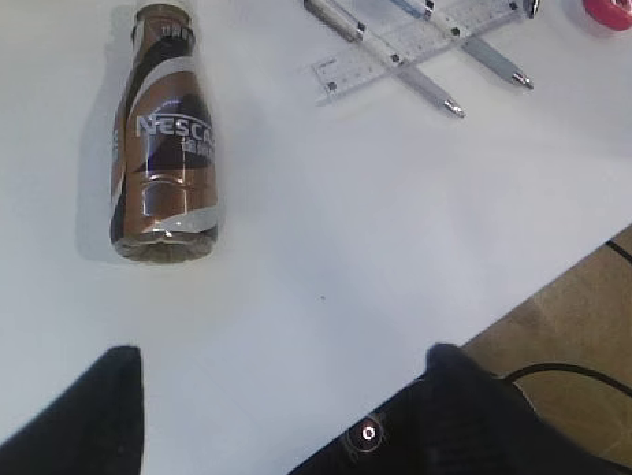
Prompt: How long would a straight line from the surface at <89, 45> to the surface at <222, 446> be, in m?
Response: Close to 0.256 meters.

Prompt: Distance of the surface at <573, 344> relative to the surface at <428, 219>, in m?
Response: It comes to 0.846 meters.

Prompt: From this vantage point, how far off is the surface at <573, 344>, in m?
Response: Estimated at 1.177 meters.

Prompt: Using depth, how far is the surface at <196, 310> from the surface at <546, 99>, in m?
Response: It's about 0.282 meters.

